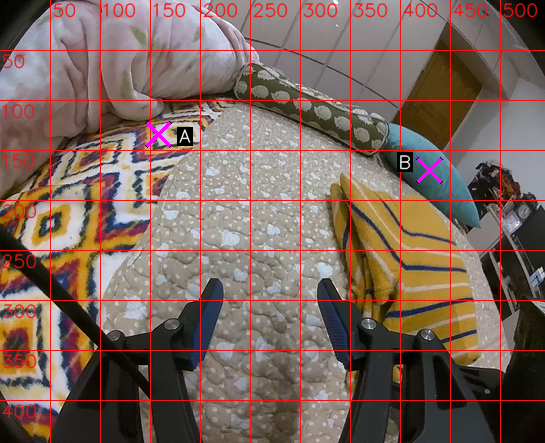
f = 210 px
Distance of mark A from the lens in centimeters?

26.0 cm

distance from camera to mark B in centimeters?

42.2 cm

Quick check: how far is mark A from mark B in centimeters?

60.9 cm

